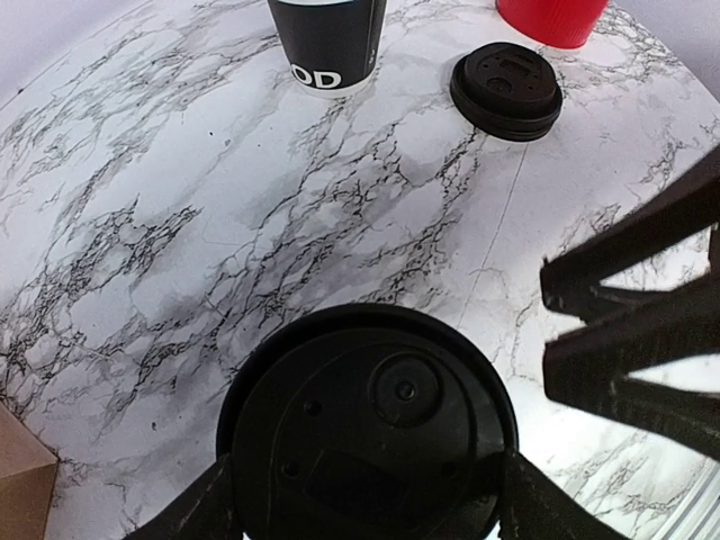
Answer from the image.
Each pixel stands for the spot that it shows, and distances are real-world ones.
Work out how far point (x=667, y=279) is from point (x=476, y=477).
around 25.3 cm
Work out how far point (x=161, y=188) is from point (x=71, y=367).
around 14.4 cm
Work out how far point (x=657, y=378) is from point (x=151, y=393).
around 34.0 cm
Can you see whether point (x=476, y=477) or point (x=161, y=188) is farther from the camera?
point (x=161, y=188)
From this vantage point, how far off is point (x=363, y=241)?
around 23.3 cm
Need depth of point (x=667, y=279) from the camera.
around 22.9 cm
